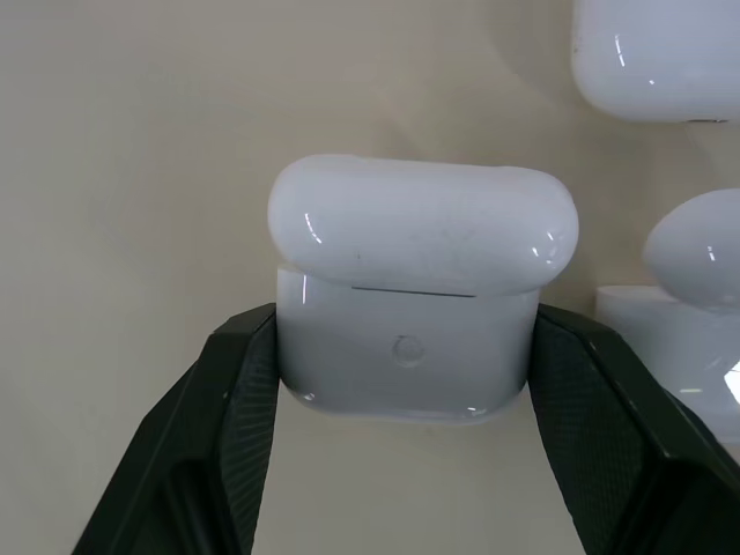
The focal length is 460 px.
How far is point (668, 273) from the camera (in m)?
0.078
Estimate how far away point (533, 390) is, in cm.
8.8
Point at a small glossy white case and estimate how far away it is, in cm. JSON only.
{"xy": [422, 260], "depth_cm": 7.4}
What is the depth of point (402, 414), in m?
0.087
